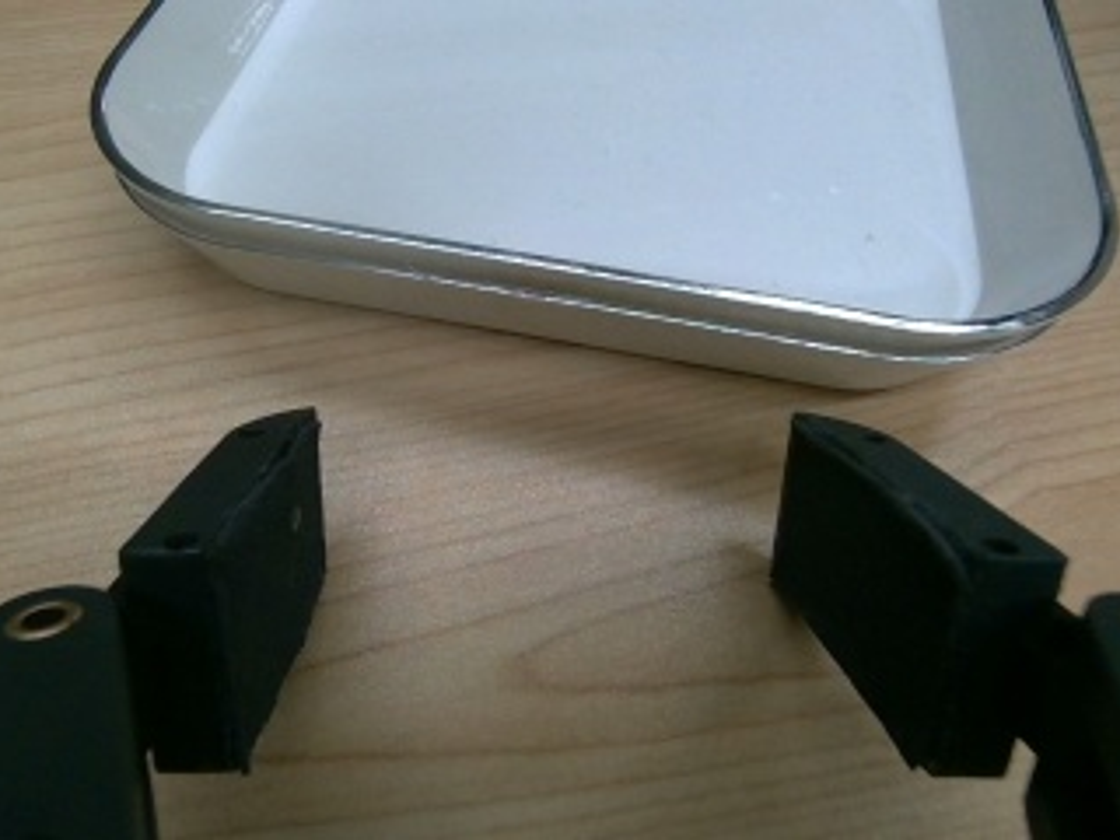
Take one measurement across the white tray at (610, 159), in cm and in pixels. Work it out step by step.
Actual size ≈ 14.4 cm
Opposite edges: (131, 194), (1107, 194)
Size in pixels = 1107 − 131 = 976 px
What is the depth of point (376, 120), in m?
0.153
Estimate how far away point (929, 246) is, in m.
0.137
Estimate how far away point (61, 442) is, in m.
0.122
